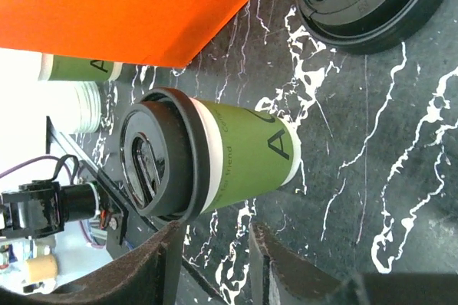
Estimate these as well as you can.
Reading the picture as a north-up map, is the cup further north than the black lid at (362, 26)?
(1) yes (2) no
2
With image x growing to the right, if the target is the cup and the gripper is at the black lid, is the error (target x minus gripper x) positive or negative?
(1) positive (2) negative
2
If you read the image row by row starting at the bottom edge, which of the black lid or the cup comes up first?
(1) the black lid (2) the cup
2
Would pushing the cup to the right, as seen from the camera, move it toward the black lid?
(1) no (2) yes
2
